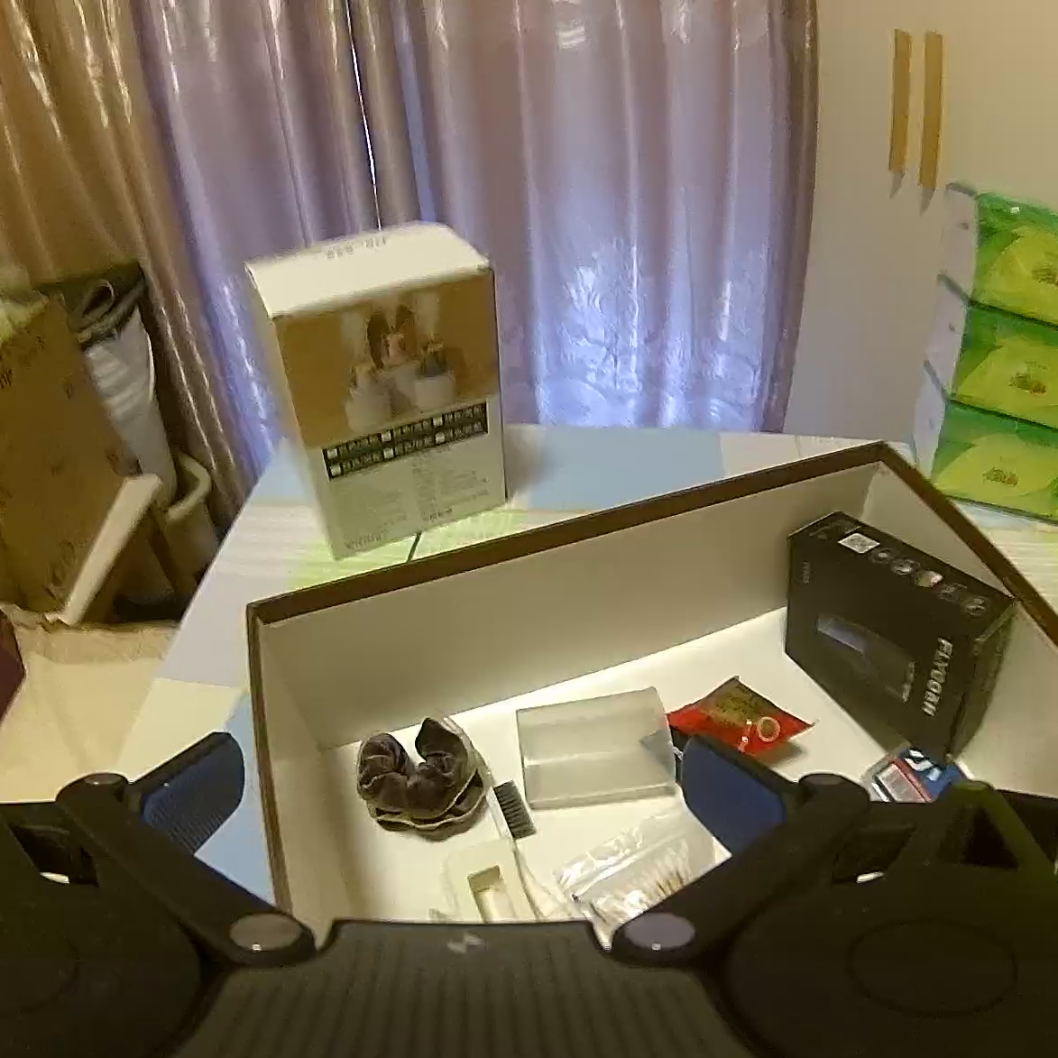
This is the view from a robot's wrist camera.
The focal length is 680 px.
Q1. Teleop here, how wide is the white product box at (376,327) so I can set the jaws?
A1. 13.5 cm

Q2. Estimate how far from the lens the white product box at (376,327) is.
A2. 36.0 cm

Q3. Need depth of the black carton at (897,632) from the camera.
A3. 27.1 cm

